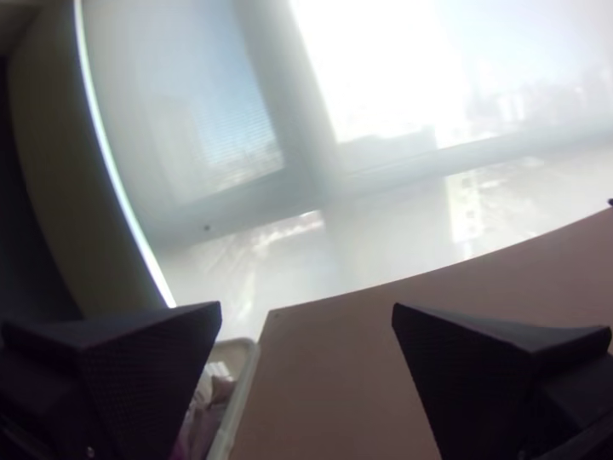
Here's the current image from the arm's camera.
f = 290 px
Which lies at a shorter distance from the camera: the point at [157, 62] or the point at [435, 332]?
the point at [435, 332]

is the point at [408, 434] closer than 60 cm to the camera
yes

Taking depth into account, what's the distance between the point at [435, 332] and the point at [408, 434] (centimeters)? Roughly is fine.
27 cm

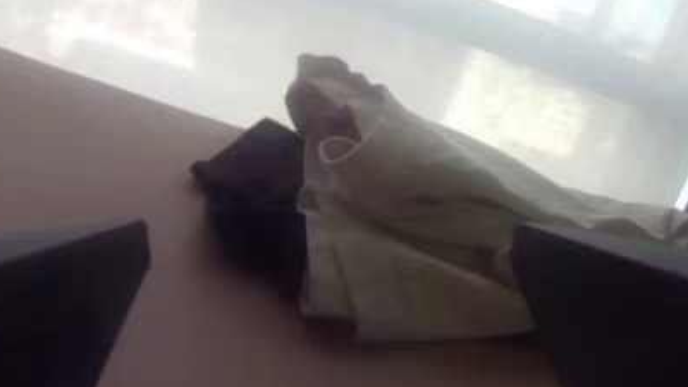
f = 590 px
Which lies at a shorter distance from the camera: the point at [399, 238] or the point at [14, 331]?
the point at [14, 331]

is the point at [174, 231] closer than 70 cm to the camera
yes

Taking depth into account, what's the distance between the point at [640, 172] and the point at [14, 331] (centimeters)? Roughly is fine.
82 cm

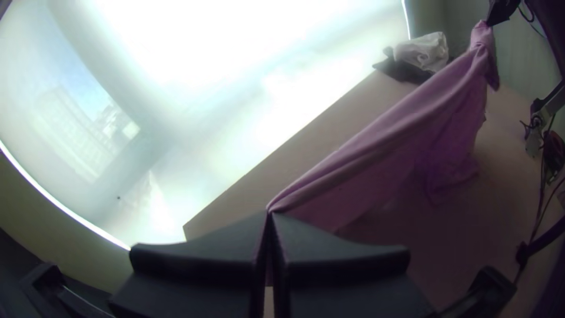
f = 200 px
Which lies at a shorter distance from the camera: the point at [300, 75] or the point at [423, 255]?
the point at [423, 255]

is the point at [311, 73] closer than 100 cm to the camera
yes

Taking depth into account, what's the distance between the point at [311, 73] and the point at [140, 209] (centimeters)? Roughly is fine.
82 cm

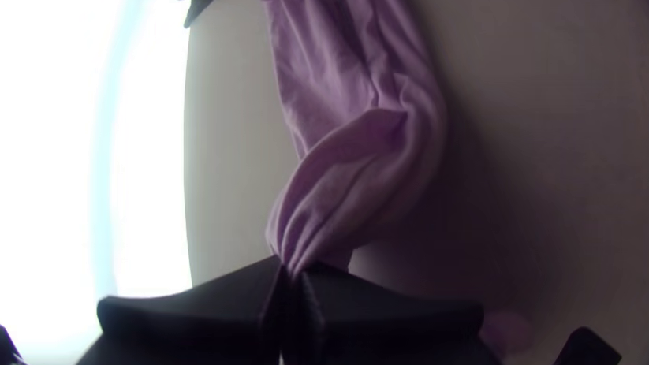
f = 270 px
Which lies at a shorter distance from the camera: the point at [494, 132] or the point at [76, 80]?
the point at [494, 132]

is the point at [465, 284] closer than 5.9 cm to the camera
no

Taking depth into account, what's the distance between the point at [476, 9] and the point at [494, 132] (centimeters)? Roughly is fine.
8 cm

